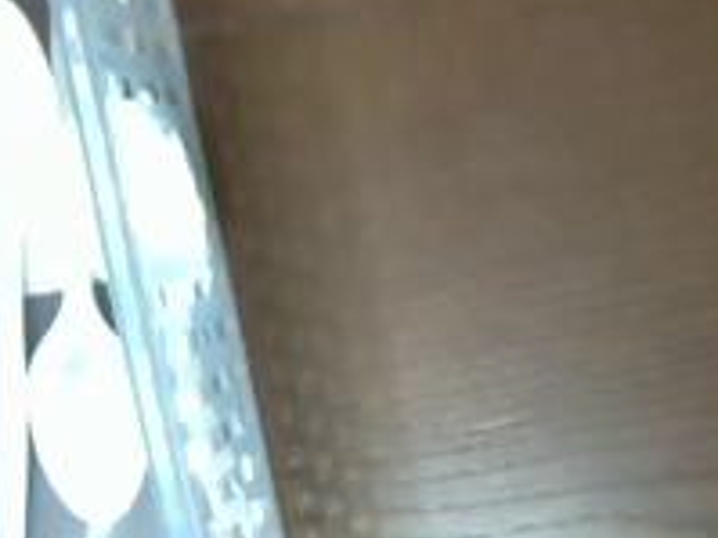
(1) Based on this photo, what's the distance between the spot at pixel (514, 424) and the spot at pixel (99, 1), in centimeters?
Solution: Somewhere around 16.7 centimeters.
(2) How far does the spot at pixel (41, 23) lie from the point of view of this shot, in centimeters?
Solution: It's about 37.8 centimeters away.
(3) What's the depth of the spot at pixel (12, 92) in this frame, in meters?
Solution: Estimated at 0.372 meters.
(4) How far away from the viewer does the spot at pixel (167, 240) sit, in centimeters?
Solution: About 33.0 centimeters.
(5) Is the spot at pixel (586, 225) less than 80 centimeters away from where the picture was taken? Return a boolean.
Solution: true
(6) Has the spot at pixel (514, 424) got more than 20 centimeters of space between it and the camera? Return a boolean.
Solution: true
